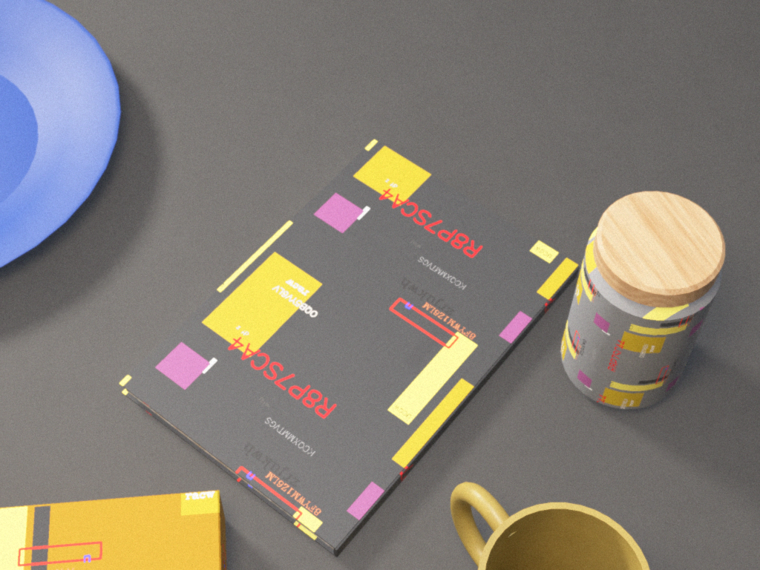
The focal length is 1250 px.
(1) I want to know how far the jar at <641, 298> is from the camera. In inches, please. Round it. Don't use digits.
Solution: twenty-four inches
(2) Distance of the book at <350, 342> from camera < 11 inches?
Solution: no
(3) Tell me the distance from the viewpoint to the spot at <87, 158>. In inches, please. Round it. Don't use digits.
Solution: thirty inches
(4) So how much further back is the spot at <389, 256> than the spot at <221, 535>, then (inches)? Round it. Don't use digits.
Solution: five inches
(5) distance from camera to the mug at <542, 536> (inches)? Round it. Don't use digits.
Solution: twenty-three inches
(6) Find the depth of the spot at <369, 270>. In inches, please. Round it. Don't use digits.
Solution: twenty-eight inches
